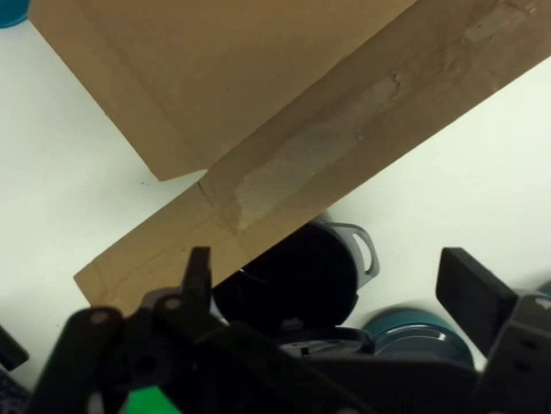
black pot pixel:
column 296, row 282
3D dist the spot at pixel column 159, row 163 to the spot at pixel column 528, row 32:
19.9cm
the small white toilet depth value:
small white toilet not found
